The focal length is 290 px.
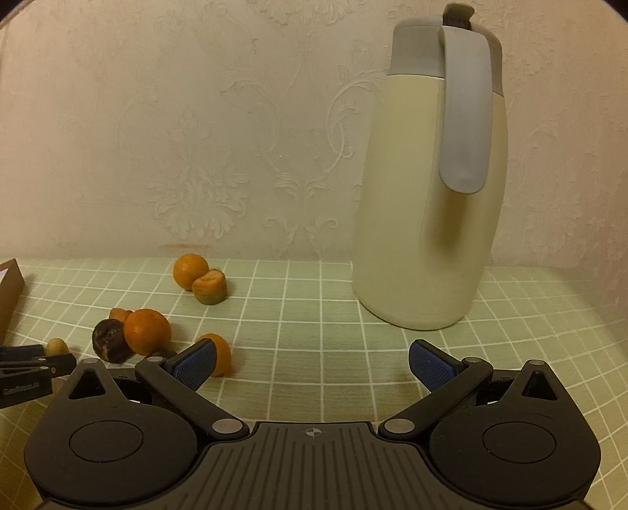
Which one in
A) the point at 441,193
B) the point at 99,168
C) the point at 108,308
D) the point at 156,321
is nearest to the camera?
the point at 441,193

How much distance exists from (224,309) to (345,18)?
0.331 metres

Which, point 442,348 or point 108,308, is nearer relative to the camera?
point 442,348

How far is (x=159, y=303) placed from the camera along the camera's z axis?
0.915 ft

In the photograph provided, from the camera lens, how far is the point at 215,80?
0.859 feet

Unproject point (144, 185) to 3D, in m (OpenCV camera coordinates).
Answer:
(-0.215, -0.110, 0.325)

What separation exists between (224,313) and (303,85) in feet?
0.818

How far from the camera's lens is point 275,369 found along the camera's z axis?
0.720 feet

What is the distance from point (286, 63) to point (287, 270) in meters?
0.233

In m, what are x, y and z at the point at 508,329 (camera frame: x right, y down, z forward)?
(0.204, 0.061, 0.251)

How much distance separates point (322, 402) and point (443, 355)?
11.6 cm

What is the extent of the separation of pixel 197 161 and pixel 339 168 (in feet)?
0.549

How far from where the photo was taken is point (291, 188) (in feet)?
1.087

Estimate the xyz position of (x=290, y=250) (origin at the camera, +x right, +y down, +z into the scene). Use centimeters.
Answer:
(-2.6, -2.5, 37.3)

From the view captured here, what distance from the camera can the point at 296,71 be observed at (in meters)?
0.259

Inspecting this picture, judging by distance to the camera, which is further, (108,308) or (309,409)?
(108,308)

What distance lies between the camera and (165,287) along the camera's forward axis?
30.1 centimetres

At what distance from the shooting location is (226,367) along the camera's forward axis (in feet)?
0.671

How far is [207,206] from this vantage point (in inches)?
13.52

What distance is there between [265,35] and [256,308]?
291 millimetres

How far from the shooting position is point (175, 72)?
252 millimetres

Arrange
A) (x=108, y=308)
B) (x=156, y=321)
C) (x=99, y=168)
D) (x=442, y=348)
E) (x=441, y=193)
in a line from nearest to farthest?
1. (x=441, y=193)
2. (x=156, y=321)
3. (x=442, y=348)
4. (x=108, y=308)
5. (x=99, y=168)

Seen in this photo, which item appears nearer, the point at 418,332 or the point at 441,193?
the point at 441,193
